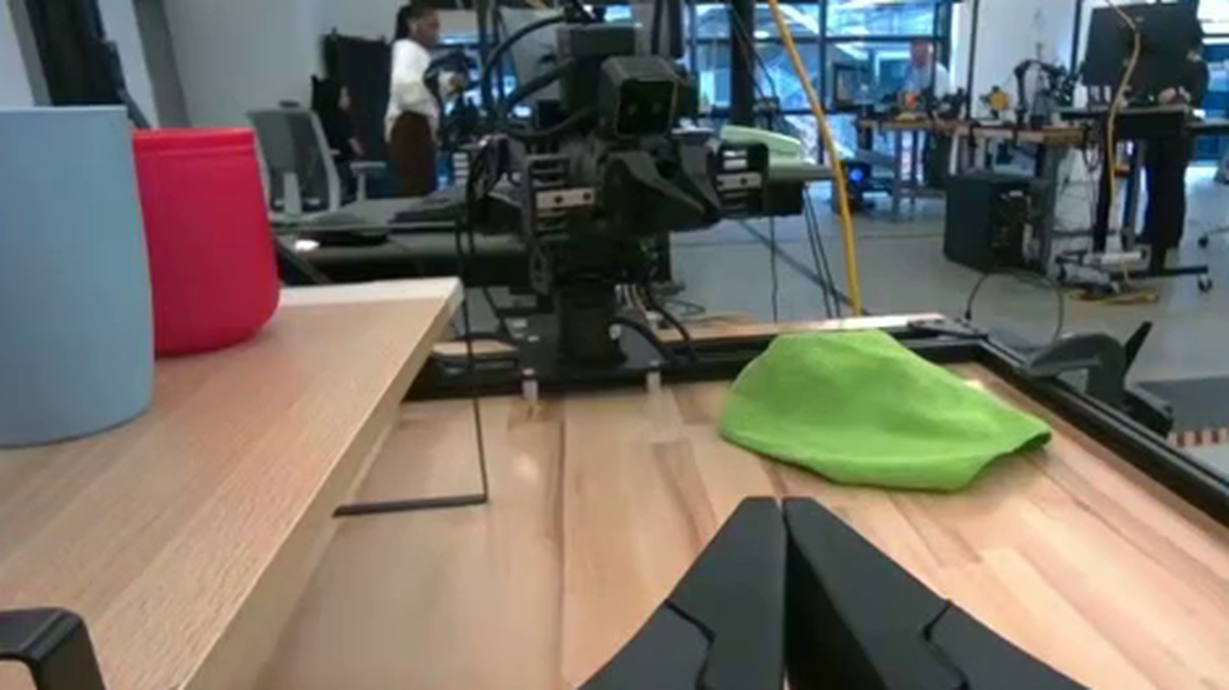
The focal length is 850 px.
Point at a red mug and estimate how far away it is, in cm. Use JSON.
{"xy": [210, 239], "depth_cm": 35.1}
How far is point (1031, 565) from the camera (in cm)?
45.9
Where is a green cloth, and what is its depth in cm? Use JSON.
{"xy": [882, 406], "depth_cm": 65.0}
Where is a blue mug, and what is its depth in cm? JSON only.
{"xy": [50, 239], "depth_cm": 24.8}
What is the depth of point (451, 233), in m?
1.179
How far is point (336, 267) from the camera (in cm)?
108.9
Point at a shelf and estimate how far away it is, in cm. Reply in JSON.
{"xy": [223, 484], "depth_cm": 23.3}
